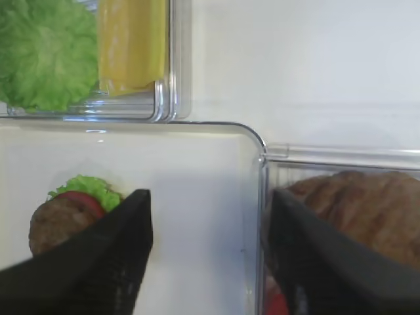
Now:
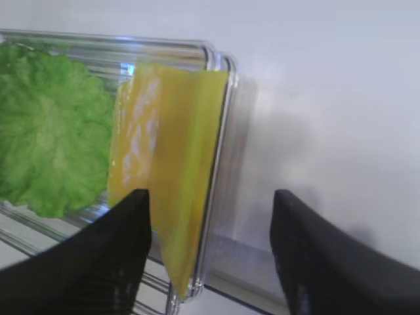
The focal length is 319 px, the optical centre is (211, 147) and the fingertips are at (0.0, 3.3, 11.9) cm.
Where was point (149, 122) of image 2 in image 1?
[122, 20]
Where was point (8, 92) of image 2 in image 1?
[14, 23]
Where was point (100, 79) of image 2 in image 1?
[82, 3]
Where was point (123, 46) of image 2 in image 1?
out of view
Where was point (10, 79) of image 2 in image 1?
[14, 14]
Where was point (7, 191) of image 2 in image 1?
[20, 99]
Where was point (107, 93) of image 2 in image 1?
[89, 12]
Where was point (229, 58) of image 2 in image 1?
out of view
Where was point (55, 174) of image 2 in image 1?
[57, 80]
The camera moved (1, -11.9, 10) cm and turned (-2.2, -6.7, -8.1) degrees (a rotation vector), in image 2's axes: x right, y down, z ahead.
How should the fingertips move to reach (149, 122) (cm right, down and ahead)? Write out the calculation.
In image 1: (122, 20)
Lens distortion: small
Without the rotation = (122, 20) rotated by (2.2, 6.7, 8.1) degrees = (179, 0)
Shift in y = 0 - 122 = -122 px
Pixels from centre = 0 - 147 = -147 px
Depth = (focal length · move down - pixels from centre · move ahead) / shift = (319 · (-11.9) - (-147) · 10) / (-122) = (-3796.1 - (-1470)) / (-122) = -2326.1 / (-122) = 19.1 cm
Right of the camera = (x - centre x) · depth / focal length = (149 - 211) · 19.1 / 319 = -3.7 cm
Down from the camera = (y - centre y) · depth / focal length = (122 - 147) · 19.1 / 319 = -1.5 cm
Offset = (right, down, depth) - fingertips = (-3.7, -1.5, 19.1) - (0.0, 3.3, 11.9) = (-3.7, -4.8, 7.2) cm
Is that point where the fingertips would close? no
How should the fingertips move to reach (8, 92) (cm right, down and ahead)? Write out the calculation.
In image 1: (14, 23)
Lens distortion: small
Without the rotation = (14, 23) rotated by (2.2, 6.7, 8.1) degrees = (78, -7)
Shift in y = -7 - 92 = -99 px
Pixels from centre = -7 - 147 = -154 px
Depth = (focal length · move down - pixels from centre · move ahead) / shift = (319 · (-11.9) - (-154) · 10) / (-99) = (-3796.1 - (-1540)) / (-99) = -2256.1 / (-99) = 22.8 cm
Right of the camera ≈ -14.3 cm
Down from the camera ≈ -3.9 cm
Offset = (right, down, depth) - fingertips = (-14.3, -3.9, 22.8) - (0.0, 3.3, 11.9) = (-14.3, -7.2, 10.9) cm
Is that point where the fingertips would close? no
